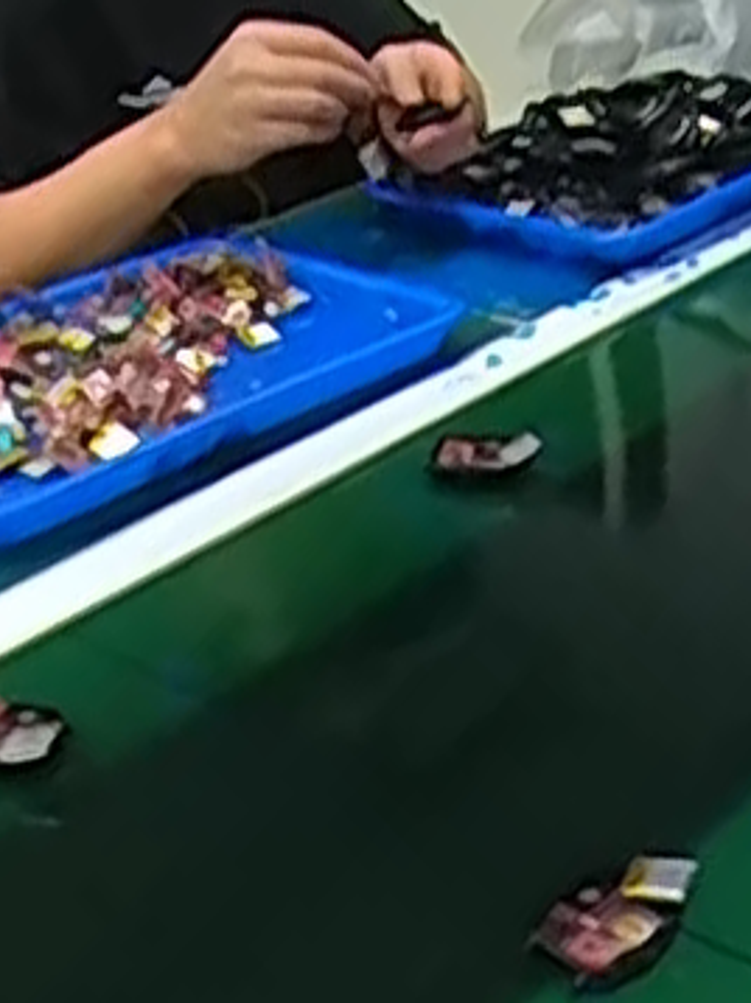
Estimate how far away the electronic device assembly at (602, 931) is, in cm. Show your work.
Opposite edges: (693, 857), (575, 989)
Actual size: about 5.8 cm
Apparent size = sqrt((693 - 575)^2 + (989 - 857)^2) = 177 px
Focal length: about 1720 px
Depth = focal length * actual size / apparent size = 1720 * 5.8 / 177 = 56.4 cm
